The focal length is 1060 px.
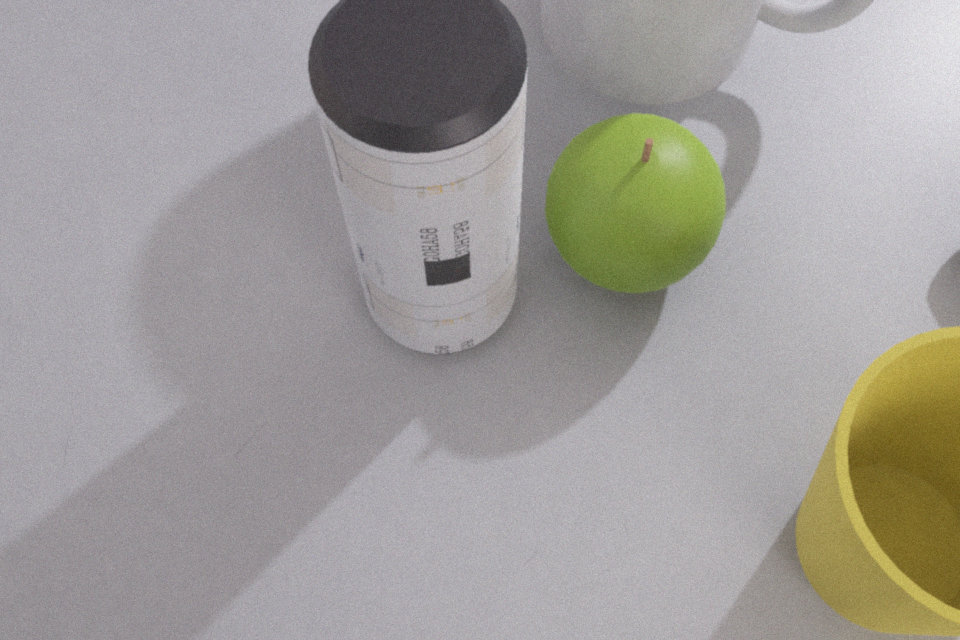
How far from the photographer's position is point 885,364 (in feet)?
0.89

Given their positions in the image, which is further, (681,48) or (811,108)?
(811,108)

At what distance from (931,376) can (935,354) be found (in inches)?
0.51

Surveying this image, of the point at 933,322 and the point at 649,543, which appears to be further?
the point at 933,322

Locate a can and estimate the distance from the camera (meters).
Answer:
(427, 159), 0.248 meters

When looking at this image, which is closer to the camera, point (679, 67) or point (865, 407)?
point (865, 407)

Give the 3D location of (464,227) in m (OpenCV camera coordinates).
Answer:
(-0.004, -0.025, 0.282)

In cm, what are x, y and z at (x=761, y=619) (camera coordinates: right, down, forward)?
(8.7, 9.3, 32.7)

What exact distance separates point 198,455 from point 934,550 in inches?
9.38

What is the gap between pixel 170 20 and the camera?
1.390 ft

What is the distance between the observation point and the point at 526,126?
401 millimetres

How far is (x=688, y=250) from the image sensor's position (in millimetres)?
335

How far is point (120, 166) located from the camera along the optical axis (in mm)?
396

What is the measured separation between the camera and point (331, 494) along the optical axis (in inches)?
13.56

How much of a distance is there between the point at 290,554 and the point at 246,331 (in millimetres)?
80

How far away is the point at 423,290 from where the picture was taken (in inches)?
12.33

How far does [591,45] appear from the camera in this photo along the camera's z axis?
1.267 ft

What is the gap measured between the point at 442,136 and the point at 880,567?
0.478 feet
